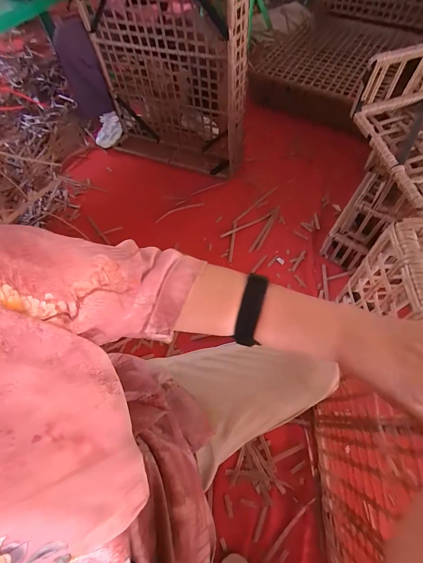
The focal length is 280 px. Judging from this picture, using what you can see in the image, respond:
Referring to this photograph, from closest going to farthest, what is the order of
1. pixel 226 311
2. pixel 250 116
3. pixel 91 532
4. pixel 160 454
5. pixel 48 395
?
pixel 91 532 → pixel 48 395 → pixel 226 311 → pixel 160 454 → pixel 250 116

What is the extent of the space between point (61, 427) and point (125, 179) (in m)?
1.32

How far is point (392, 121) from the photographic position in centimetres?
65.0

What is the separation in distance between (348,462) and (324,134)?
1.38m

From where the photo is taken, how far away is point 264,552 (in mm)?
729

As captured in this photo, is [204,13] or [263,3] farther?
[263,3]

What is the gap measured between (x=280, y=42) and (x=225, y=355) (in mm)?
1797

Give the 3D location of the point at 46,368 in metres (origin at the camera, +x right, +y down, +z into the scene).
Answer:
(-0.123, 0.065, 0.212)

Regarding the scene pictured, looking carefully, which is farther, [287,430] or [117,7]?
[117,7]

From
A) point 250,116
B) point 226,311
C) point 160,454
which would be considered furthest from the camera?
point 250,116

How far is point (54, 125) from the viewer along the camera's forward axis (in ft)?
4.47

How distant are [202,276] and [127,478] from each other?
180 millimetres

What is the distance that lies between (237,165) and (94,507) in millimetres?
1233

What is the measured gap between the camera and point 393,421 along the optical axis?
0.35 meters

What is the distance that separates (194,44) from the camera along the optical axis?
0.92 metres

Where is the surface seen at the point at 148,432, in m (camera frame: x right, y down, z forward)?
(-0.074, 0.177, 0.333)

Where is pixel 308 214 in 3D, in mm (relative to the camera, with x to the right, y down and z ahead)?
(396, -274, 1116)

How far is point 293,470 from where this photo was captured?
0.78 m

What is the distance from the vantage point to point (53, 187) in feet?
4.02

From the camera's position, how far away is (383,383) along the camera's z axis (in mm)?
239

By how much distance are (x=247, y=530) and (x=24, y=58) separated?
2443 millimetres

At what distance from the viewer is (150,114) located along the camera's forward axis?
1.27m

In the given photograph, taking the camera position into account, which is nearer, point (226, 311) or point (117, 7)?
point (226, 311)
